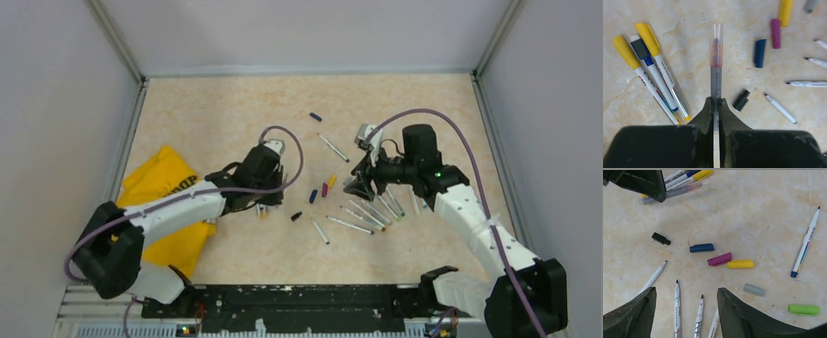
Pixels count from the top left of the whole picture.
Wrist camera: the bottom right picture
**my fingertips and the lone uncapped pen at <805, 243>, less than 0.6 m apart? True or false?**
true

